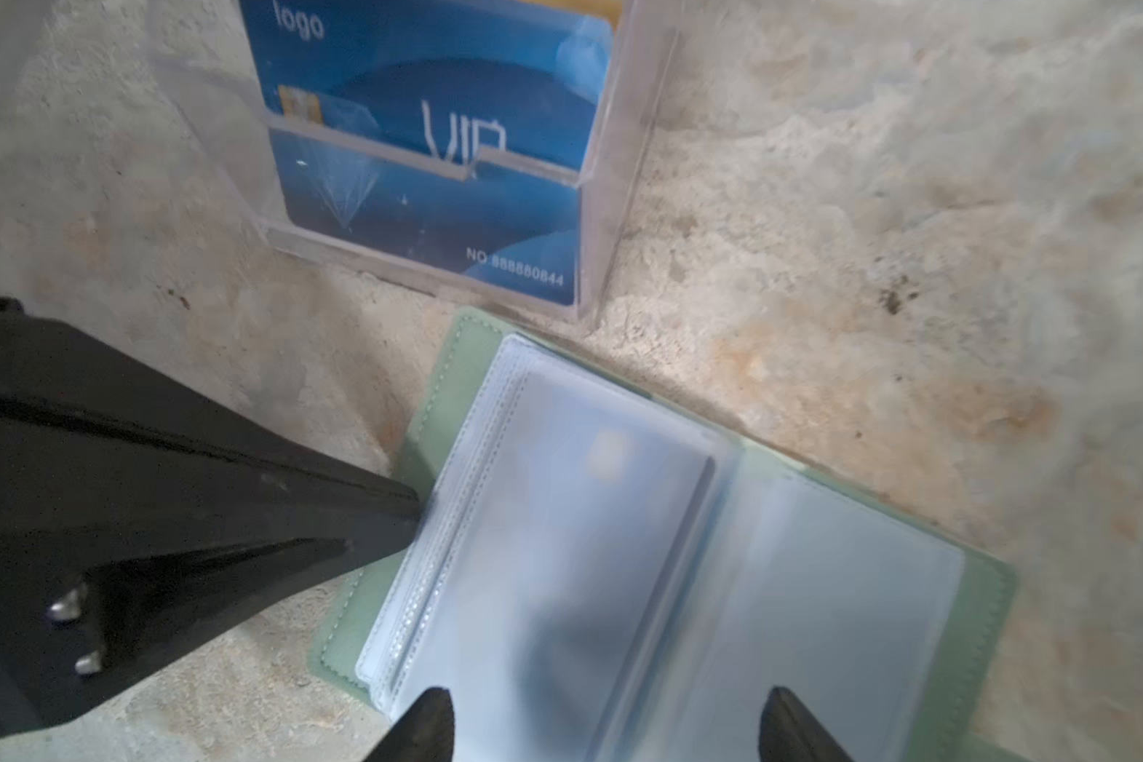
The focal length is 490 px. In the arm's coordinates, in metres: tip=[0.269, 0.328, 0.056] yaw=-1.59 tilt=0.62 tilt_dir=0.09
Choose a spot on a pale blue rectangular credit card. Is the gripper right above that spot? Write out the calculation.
Pale blue rectangular credit card: at (604, 525)
Spot straight below the gripper: (599, 673)
Error right in the image ≈ 0.001 m
Error up in the image ≈ 0.034 m
Image right, in the arm's axes = (cos(yaw), sin(yaw)) = (cos(-1.59), sin(-1.59)) = (-0.019, -1.000)
Image up, in the arm's axes = (-sin(yaw), cos(yaw)) = (1.000, -0.019)
Move = error right × image right + error up × image up = 0.001 × (-0.019, -1.000) + 0.034 × (1.000, -0.019) = (0.034, -0.002) m
Goal = tip + move = (0.269, 0.328) + (0.034, -0.002) = (0.303, 0.326) m
Distance to move = √(0.034² + (-0.002)²) = 0.034 m
Lined up (within 0.02 m)? 0.034 ≥ 0.02, so no
